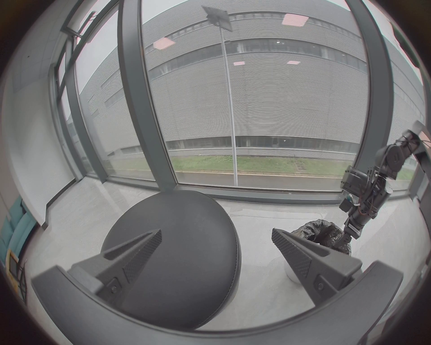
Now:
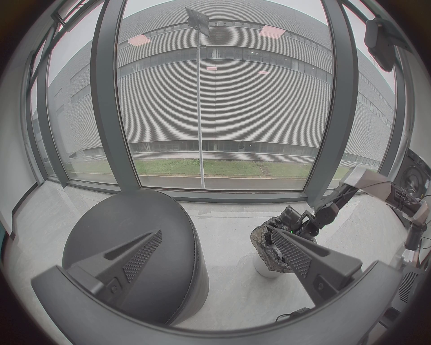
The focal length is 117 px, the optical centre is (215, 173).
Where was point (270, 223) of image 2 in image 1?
[307, 227]
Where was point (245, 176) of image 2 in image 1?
[279, 173]
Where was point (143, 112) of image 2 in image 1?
[175, 112]
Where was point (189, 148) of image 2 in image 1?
[222, 144]
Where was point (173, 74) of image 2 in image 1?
[201, 73]
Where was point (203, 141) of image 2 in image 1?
[236, 137]
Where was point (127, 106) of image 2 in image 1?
[160, 107]
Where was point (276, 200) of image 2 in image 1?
[313, 202]
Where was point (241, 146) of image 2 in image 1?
[275, 141]
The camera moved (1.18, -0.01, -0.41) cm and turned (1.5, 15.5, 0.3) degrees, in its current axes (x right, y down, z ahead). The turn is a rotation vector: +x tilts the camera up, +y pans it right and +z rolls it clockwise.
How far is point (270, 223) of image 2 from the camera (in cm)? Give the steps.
Same point in image 1: (307, 227)
Lens distortion: too large to triangulate
Estimated depth ≈ 41.2 cm
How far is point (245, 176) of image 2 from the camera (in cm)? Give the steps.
Same point in image 1: (279, 173)
Lens distortion: too large to triangulate
Estimated depth ≈ 82.4 cm
